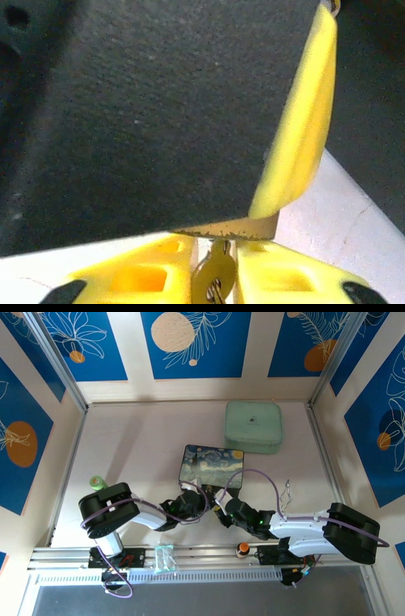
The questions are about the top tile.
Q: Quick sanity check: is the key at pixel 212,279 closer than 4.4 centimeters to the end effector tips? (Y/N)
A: Y
